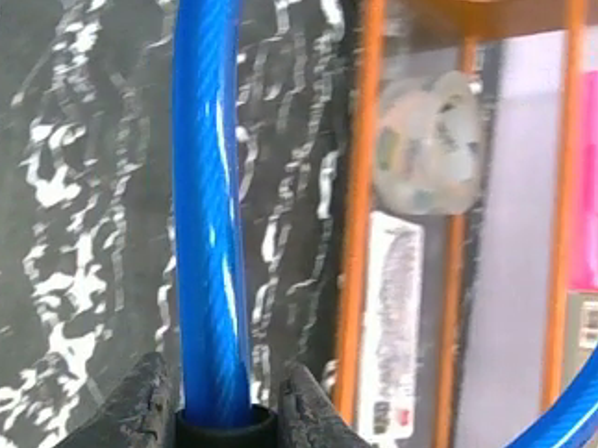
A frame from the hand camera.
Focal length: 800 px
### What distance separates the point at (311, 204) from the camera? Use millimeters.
About 587 mm.

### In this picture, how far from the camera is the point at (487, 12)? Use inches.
About 27.4 in.

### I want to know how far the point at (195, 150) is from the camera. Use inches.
About 5.3 in.

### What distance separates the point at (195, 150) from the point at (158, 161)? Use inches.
About 13.0 in.

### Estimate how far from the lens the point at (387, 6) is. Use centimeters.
About 64.5 cm.

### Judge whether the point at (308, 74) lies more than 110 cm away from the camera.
No.

